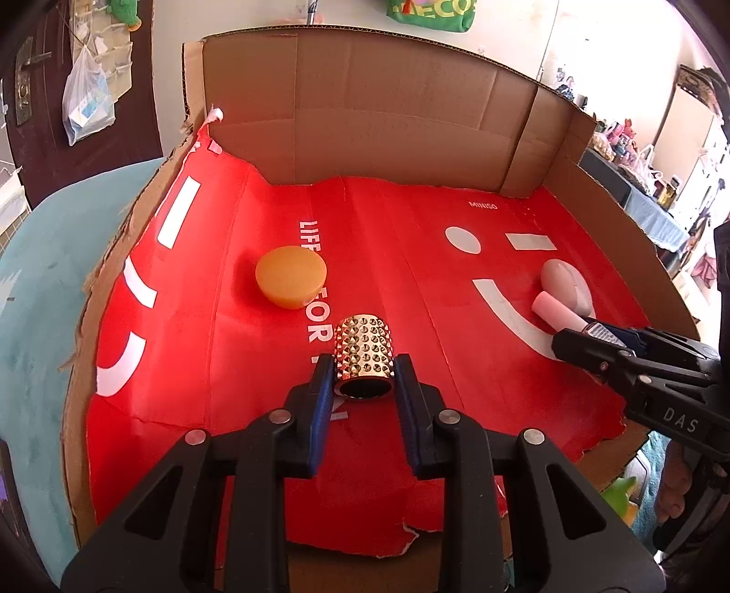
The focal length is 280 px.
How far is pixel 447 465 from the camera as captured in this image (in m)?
0.06

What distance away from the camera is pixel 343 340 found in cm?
11.8

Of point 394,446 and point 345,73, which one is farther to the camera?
point 345,73

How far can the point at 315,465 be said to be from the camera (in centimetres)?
6.8

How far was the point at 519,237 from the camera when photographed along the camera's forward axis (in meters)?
0.23

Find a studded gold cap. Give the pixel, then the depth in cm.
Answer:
(365, 351), 11.1 cm

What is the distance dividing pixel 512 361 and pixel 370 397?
0.287 feet

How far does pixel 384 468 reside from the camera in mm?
101

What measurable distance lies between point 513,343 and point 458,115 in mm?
189

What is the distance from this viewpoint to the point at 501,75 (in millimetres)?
166

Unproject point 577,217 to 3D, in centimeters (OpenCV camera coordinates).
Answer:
(22.9, -7.9, 22.9)

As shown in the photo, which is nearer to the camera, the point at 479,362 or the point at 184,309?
the point at 184,309

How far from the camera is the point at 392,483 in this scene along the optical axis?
9.7 cm

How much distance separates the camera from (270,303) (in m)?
0.14

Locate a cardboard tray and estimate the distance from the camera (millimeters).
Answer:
(365, 113), 188 millimeters

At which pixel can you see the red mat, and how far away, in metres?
(236, 365), 0.112 metres

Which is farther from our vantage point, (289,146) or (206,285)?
(289,146)

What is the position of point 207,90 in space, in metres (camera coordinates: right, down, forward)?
(-0.112, -0.146, 0.142)

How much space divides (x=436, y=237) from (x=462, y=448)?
0.16m
